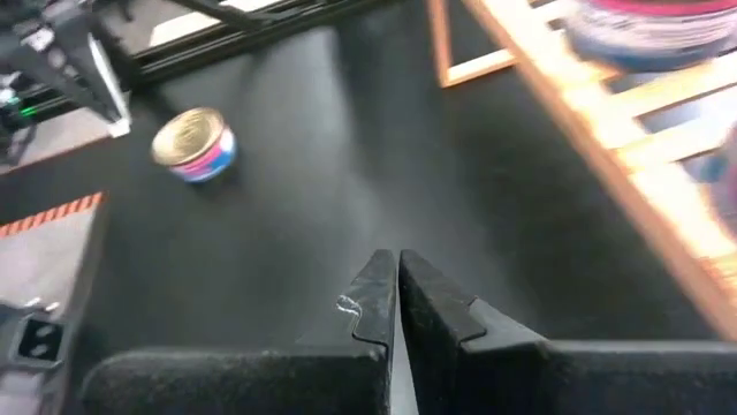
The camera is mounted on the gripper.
The depth of pixel (561, 251) is 30.9 centimetres.
The estimated depth of pixel (491, 141) from the camera is 38.6 centimetres.
Seen from the camera, pixel (489, 52) lies at a depth of 45.7 centimetres.
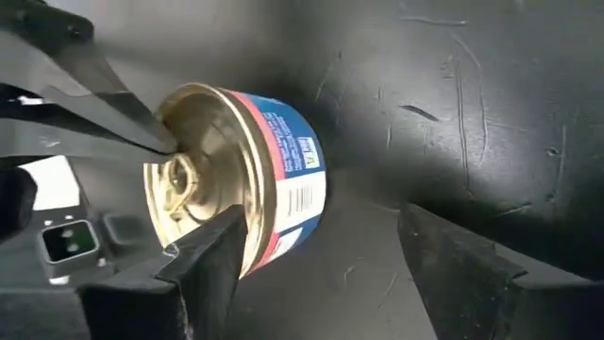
The depth of pixel (410, 313) is 12.2 centimetres.
The estimated depth of pixel (155, 244) from the camera is 26.0 centimetres.
Seen from the camera, pixel (62, 217) lies at a depth of 33.8 centimetres.
